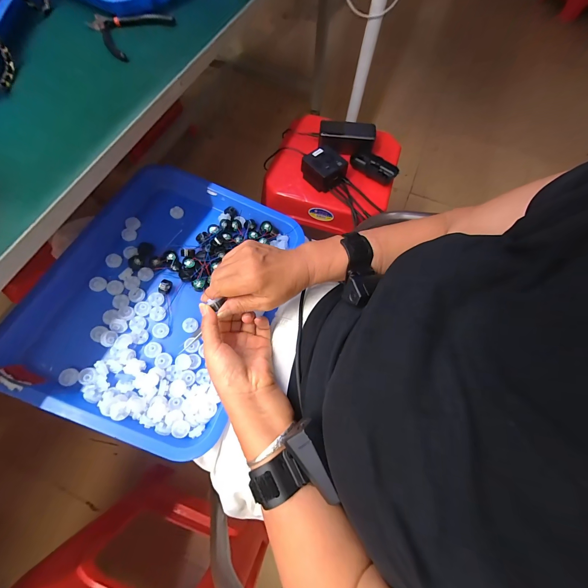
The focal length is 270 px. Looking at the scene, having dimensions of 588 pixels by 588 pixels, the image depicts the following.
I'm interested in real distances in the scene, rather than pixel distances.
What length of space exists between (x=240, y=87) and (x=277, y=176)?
1.018m

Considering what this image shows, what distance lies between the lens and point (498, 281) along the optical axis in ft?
0.685

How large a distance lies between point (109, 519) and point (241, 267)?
2.131ft

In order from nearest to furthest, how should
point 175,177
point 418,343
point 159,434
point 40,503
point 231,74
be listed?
point 418,343 < point 159,434 < point 175,177 < point 40,503 < point 231,74

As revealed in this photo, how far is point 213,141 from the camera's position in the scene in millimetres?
1320

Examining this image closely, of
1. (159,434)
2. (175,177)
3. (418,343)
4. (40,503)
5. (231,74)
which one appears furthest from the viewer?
(231,74)

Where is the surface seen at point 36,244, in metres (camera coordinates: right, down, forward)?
(-0.281, -0.054, 0.297)

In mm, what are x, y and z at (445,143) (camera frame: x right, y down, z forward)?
(771, -765, 1378)

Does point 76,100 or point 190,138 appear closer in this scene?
point 76,100

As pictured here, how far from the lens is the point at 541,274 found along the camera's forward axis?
0.194m

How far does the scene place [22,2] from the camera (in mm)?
387

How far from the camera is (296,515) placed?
24.4 centimetres

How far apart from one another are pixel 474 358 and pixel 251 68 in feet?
5.182

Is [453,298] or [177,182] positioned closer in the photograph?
[453,298]

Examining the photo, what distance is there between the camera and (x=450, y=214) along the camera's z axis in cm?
35.8

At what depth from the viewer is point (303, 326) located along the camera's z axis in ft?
1.180

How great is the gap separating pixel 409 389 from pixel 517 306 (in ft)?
0.321

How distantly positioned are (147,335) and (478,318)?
1.266 ft

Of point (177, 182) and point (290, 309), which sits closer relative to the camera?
point (290, 309)

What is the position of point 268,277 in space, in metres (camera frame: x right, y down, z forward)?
(-0.028, -0.019, 0.307)

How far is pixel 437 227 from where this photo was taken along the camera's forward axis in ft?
1.139

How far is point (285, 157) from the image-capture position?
0.638 m

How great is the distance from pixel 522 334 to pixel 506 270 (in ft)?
0.164
